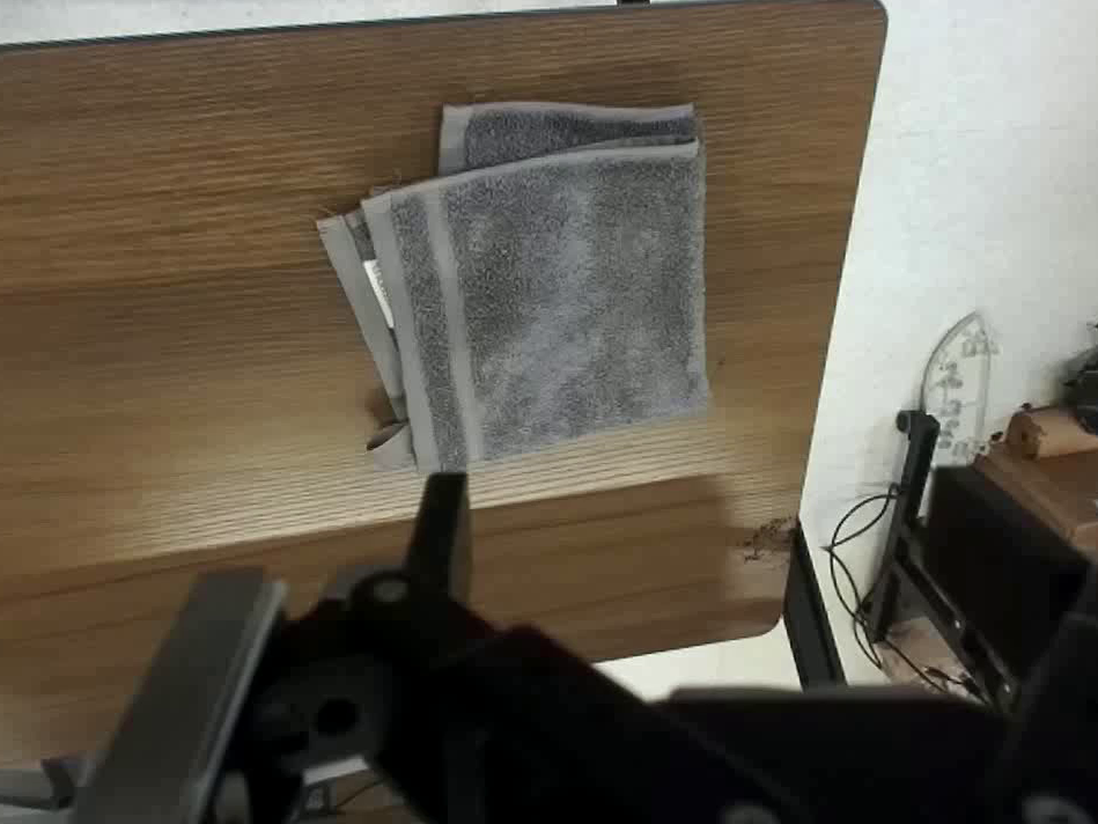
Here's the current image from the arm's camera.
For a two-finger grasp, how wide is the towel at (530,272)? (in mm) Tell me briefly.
Roughly 188 millimeters.
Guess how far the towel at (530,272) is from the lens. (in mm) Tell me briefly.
Depth: 445 millimeters.
